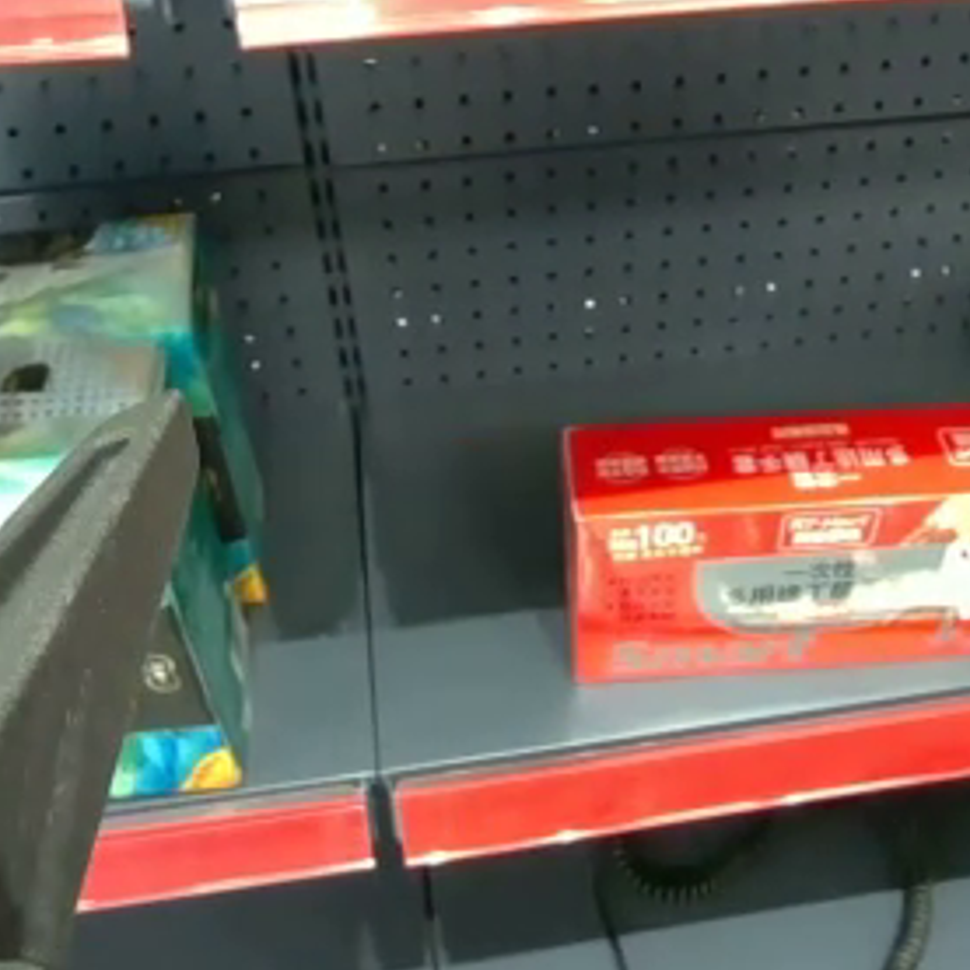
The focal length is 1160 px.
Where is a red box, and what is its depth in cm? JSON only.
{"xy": [824, 541], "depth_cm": 54.2}
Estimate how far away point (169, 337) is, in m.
0.511
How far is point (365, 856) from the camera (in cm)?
56.6
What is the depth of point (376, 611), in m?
0.643
